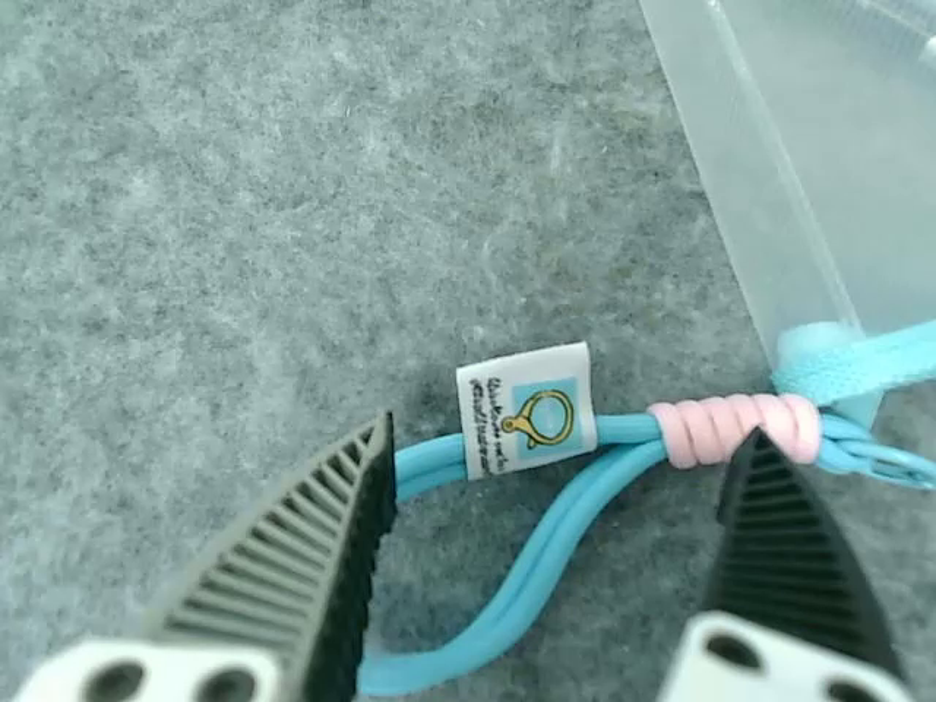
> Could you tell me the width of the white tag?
27 millimeters
